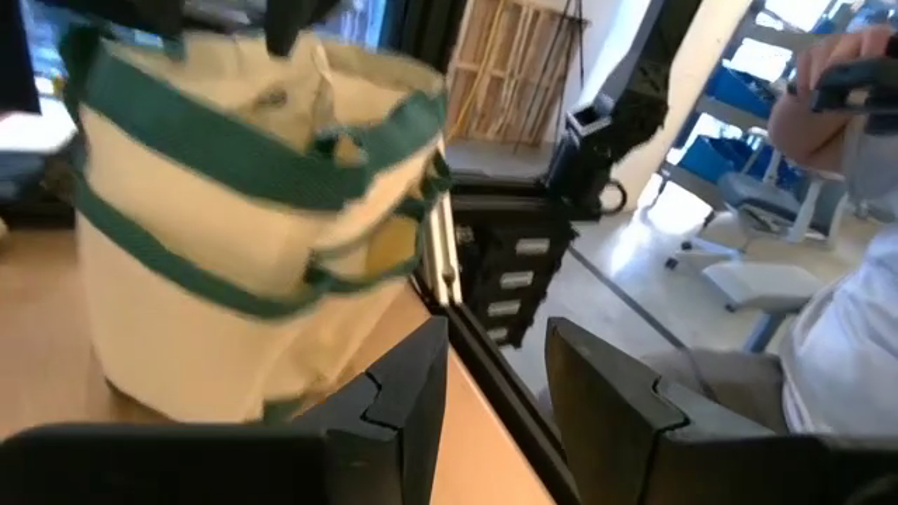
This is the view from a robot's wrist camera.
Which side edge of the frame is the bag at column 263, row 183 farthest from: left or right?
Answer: Right
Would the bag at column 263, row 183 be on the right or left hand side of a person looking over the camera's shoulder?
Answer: Left
